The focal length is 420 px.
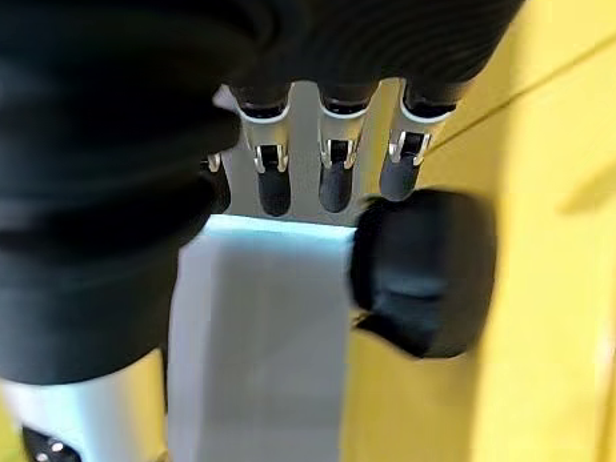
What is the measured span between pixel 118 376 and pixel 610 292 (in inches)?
9.91

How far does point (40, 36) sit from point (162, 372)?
2.71 inches

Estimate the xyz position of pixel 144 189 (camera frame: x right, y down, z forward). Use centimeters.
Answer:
(-2.4, -0.6, 6.3)

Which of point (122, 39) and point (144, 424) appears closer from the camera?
point (122, 39)

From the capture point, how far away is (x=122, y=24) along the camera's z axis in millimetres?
50

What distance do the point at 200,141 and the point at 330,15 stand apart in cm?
3.0

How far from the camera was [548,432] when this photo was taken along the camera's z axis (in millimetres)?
256

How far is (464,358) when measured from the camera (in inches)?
14.70

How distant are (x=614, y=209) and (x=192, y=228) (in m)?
0.25

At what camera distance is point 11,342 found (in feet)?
0.22

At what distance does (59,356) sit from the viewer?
6.9 centimetres

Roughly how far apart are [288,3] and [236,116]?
1.9cm

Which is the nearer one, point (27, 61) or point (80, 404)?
point (27, 61)

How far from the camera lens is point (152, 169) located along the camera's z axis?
61mm

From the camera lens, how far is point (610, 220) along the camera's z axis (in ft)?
0.77

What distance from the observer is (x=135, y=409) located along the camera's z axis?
83 millimetres

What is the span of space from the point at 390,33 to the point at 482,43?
0.02m

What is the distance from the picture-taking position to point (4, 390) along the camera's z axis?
0.08 meters

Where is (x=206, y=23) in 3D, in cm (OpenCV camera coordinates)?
(-1.3, -2.6, 5.7)

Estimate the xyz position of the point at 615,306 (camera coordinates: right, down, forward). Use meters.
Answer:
(0.167, 0.041, 0.222)

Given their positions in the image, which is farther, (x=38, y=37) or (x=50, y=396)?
(x=50, y=396)
